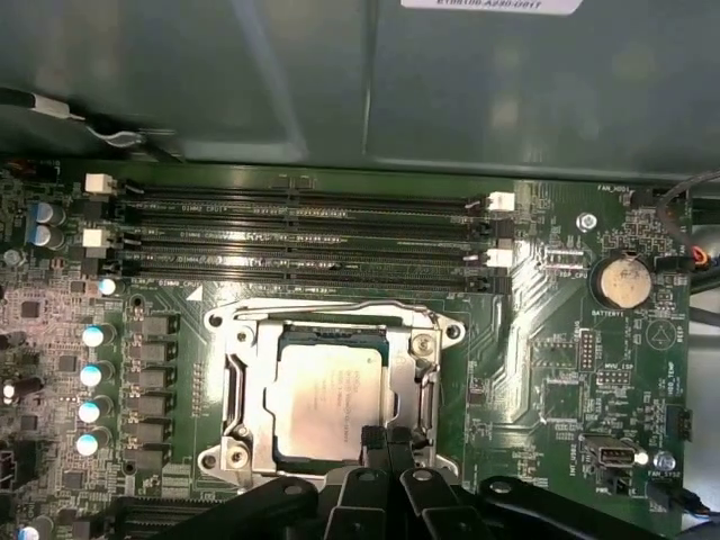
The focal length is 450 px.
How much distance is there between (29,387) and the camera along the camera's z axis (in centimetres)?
17.0

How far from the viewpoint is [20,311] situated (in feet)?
0.578

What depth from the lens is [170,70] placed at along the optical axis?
0.111 m

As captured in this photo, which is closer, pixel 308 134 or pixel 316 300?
pixel 308 134

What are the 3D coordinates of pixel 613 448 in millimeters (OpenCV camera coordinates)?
(96, 65, 165)

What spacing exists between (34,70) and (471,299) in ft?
0.516

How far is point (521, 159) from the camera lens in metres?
0.163

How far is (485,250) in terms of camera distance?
16.7 centimetres

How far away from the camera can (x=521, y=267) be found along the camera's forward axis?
0.178 m

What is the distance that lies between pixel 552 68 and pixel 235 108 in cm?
8.8

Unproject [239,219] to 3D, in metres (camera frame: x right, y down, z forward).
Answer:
(-0.047, -0.022, 0.176)

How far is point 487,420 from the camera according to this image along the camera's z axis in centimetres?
17.7

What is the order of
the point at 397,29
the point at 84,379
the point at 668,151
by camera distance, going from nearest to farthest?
the point at 397,29 → the point at 668,151 → the point at 84,379

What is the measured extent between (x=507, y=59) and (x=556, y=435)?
0.146 m

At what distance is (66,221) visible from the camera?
177mm

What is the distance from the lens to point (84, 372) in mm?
167

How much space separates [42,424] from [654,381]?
0.806 feet

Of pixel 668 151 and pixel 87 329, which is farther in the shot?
pixel 87 329

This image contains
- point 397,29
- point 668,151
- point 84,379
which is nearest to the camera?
point 397,29

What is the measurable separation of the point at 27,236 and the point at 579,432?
0.235m

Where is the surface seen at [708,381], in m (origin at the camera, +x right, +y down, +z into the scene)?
(0.153, 0.047, 0.192)

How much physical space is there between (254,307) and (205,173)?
0.057 m

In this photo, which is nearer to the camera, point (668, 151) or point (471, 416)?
point (668, 151)
